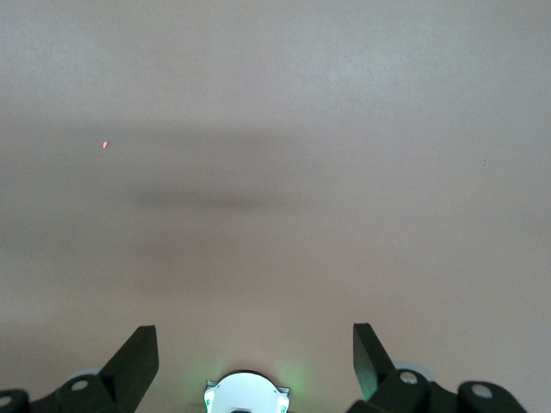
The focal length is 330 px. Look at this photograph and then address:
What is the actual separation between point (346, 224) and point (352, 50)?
0.962ft

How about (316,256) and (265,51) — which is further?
(316,256)

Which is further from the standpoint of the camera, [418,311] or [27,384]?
[27,384]

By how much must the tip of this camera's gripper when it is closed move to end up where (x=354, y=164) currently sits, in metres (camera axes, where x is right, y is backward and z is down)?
(0.143, -0.411, -0.134)

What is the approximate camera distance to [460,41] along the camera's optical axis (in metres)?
0.51

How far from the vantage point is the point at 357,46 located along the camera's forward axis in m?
0.52

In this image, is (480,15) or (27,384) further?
(27,384)

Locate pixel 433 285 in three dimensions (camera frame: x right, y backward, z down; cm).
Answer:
(30.1, -64.0, 15.0)

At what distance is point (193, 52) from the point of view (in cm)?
53.1

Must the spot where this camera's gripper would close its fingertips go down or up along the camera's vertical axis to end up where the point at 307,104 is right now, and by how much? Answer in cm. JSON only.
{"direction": "up", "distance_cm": 23.0}

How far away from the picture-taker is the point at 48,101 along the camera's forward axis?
0.57m

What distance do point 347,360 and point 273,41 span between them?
63.7cm

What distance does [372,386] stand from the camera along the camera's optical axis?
120mm

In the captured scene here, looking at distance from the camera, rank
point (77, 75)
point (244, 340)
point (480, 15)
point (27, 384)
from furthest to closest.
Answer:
point (27, 384) → point (244, 340) → point (77, 75) → point (480, 15)

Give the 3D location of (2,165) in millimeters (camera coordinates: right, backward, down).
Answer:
(-507, -608, -78)

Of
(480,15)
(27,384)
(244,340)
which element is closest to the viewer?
(480,15)

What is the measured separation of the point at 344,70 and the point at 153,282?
1.748ft

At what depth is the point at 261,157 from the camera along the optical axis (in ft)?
1.90

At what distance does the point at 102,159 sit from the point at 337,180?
0.42 metres

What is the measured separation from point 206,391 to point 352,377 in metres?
0.33

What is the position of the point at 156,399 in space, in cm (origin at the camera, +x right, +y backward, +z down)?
(-28.3, -77.1, 44.8)

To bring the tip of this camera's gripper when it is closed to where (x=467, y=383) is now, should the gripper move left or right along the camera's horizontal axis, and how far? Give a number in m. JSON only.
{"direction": "right", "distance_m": 0.068}

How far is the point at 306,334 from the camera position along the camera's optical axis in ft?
2.27

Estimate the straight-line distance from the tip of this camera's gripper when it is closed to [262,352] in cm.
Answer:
60.3

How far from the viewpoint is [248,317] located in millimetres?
685

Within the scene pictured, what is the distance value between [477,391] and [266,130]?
1.672 feet

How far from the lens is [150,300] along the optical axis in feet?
2.25
